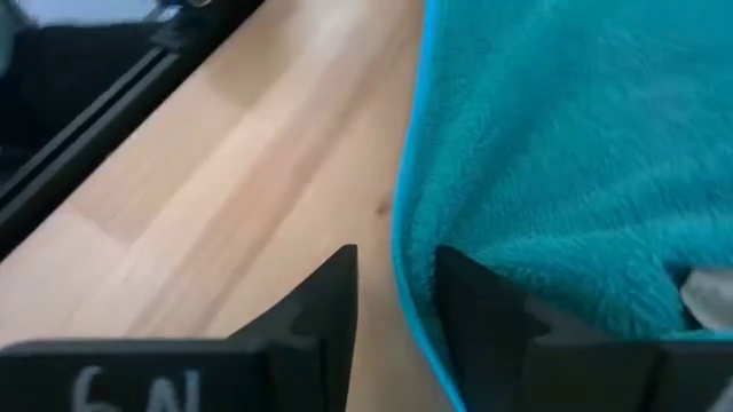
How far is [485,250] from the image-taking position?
11.2cm

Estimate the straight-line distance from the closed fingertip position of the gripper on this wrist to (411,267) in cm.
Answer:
0.4

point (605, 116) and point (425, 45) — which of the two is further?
point (425, 45)

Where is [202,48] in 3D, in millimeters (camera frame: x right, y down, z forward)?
(-85, -81, 190)

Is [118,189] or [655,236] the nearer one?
[655,236]

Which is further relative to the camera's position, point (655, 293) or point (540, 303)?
point (655, 293)

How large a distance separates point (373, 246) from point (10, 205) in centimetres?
15.2

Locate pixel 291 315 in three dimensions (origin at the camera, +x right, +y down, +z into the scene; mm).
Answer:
(-13, 19, 64)

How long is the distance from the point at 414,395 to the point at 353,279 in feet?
0.123

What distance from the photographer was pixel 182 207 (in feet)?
0.465

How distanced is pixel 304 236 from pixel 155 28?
0.159m

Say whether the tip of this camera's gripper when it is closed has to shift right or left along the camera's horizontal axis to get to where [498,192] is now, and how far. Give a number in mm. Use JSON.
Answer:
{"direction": "right", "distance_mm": 32}

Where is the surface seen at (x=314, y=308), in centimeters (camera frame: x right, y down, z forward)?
(-1.0, 1.8, 6.7)

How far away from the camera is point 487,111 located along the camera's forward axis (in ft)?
0.434

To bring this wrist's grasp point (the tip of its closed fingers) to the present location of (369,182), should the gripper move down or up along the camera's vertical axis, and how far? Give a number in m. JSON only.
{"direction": "up", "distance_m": 0.027}

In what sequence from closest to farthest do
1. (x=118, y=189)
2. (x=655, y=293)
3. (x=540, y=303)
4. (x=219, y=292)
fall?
(x=540, y=303), (x=655, y=293), (x=219, y=292), (x=118, y=189)

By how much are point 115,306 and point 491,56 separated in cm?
16.5

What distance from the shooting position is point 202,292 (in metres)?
0.122

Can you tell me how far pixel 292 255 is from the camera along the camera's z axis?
0.123 metres

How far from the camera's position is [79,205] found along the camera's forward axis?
15.2 centimetres

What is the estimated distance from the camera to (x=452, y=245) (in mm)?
113

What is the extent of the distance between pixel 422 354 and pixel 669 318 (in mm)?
64

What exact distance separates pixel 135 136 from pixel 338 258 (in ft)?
0.427

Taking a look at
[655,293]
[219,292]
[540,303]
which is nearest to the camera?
[540,303]

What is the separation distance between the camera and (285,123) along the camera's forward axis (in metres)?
0.154

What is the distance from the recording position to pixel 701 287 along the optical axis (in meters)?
0.096

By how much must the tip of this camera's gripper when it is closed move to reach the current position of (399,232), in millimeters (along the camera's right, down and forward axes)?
(-1, -10, 7)
